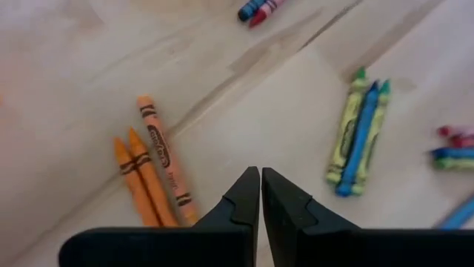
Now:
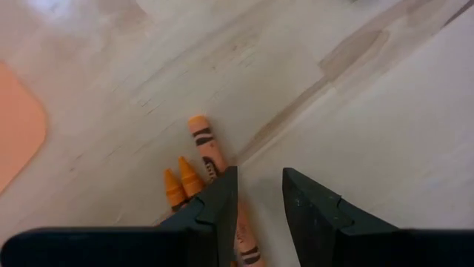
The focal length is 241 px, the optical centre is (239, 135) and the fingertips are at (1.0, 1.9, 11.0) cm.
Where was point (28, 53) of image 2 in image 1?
out of view
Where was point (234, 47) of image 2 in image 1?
[172, 51]
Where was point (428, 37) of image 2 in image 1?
[291, 55]
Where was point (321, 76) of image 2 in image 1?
[231, 75]
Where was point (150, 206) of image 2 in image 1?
[100, 169]
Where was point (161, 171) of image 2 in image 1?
[110, 139]
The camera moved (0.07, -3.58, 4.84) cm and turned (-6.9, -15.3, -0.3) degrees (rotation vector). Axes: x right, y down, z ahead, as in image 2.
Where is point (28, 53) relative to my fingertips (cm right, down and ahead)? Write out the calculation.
Same point in image 1: out of view, so can't triangulate
Depth ≈ 12.6 cm
Right of the camera ≈ -11.2 cm
Down from the camera ≈ -4.4 cm
From the fingertips = (right, down, depth) − fingertips = (-11.2, -4.4, 12.6) − (1.0, 1.9, 11.0) = (-12.2, -6.3, 1.6) cm
Between the fingers? no
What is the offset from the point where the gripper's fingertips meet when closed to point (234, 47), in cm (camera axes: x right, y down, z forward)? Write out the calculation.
Same point in image 1: (172, 51)
Lens distortion: small
Corrected for the turn = (172, 51) rotated by (6.9, 15.3, 0.3) degrees = (237, 20)
Disparity in y = 20 − 47 = -27 px
Pixels from centre = 20 − 135 = -115 px
Depth = (focal length × move down − pixels from centre × move ahead) ÷ disparity = (241 × (-3.58) − (-115) × 4.84) ÷ (-27) = (-862.78 − (-556.6)) ÷ (-27) = -306.18 ÷ (-27) = 11.3 cm
Right of the camera = (x − centre x) × depth ÷ focal length = (234 − 239) × 11.3 ÷ 241 = -0.2 cm
Down from the camera = (y − centre y) × depth ÷ focal length = (47 − 135) × 11.3 ÷ 241 = -4.1 cm
From the fingertips = (right, down, depth) − fingertips = (-0.2, -4.1, 11.3) − (1.0, 1.9, 11.0) = (-1.2, -6.0, 0.3) cm
Between the fingers? no
